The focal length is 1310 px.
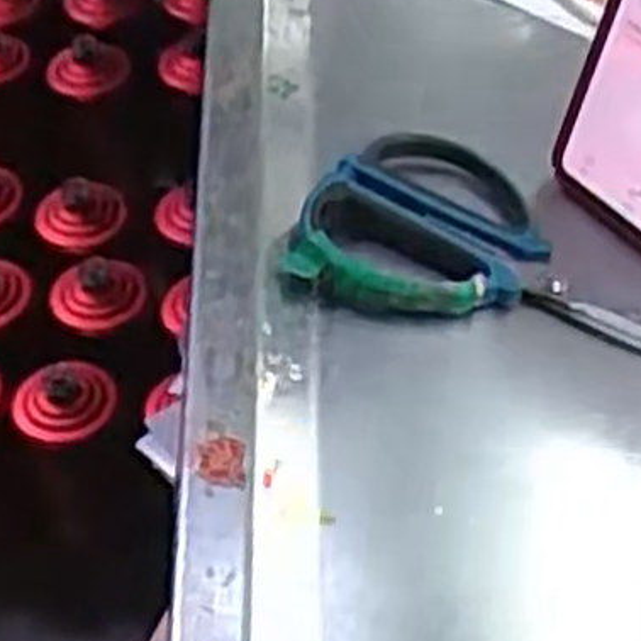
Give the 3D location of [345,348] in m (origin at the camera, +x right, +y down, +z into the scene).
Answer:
(0.009, 0.010, 0.465)

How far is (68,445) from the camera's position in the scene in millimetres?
975

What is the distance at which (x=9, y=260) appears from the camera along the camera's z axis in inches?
44.01

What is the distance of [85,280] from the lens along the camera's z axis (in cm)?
104.9

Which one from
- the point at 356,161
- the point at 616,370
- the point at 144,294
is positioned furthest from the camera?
the point at 144,294

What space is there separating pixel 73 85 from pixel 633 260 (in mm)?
841

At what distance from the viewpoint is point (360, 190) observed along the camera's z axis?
0.501 meters

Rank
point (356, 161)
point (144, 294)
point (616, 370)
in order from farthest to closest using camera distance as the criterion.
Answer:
point (144, 294), point (356, 161), point (616, 370)

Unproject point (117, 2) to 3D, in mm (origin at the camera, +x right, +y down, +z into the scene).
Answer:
(-198, -313, 1344)

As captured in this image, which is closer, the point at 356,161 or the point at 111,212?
the point at 356,161

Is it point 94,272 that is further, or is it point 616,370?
point 94,272

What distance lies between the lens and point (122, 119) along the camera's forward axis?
1228 mm

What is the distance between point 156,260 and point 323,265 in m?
0.761

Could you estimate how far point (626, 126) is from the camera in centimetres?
49.1

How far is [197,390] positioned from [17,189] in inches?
28.37

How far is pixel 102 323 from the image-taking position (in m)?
1.046

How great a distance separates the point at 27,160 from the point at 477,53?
684 mm

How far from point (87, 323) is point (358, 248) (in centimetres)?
59.3

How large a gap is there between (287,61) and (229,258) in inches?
4.40

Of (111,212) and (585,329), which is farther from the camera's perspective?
(111,212)

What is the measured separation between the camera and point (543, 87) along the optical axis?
0.624m

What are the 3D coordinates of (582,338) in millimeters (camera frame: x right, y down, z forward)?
(95, 6, 468)

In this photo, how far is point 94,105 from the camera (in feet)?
4.059
